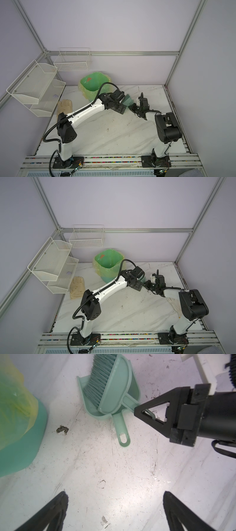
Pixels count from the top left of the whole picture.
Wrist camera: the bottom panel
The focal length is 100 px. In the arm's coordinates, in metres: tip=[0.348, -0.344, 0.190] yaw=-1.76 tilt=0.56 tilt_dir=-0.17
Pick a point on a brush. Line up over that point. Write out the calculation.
Brush: at (113, 384)
Where the gripper would land: (115, 468)
Error right in the picture ≈ -0.003 m
Error up in the picture ≈ 0.177 m
Picture right, in the arm's axes = (cos(yaw), sin(yaw)) = (cos(-1.76), sin(-1.76)) = (-0.188, -0.982)
Picture up, in the arm's axes = (-sin(yaw), cos(yaw)) = (0.982, -0.188)
Move = error right × picture right + error up × picture up = -0.003 × (-0.188, -0.982) + 0.177 × (0.982, -0.188) = (0.174, -0.030) m
Target = tip + move = (0.348, -0.344) + (0.174, -0.030) = (0.522, -0.374) m
Length of the move = √(0.174² + (-0.030)²) = 0.177 m
Lined up before moving (within 0.02 m)? 0.177 ≥ 0.02, so no
